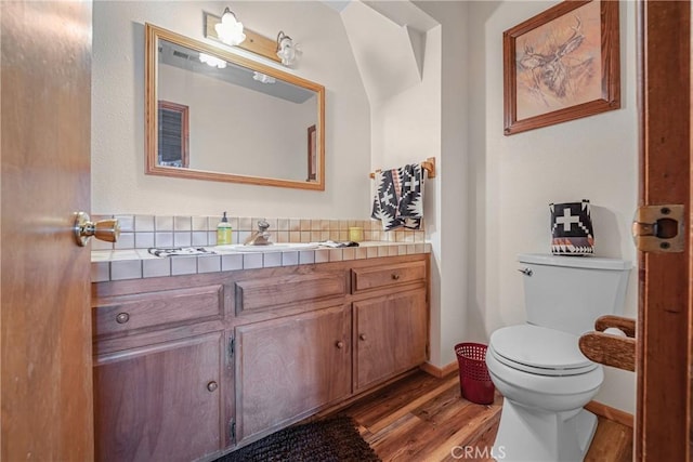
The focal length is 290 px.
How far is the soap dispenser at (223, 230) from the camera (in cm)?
152.0
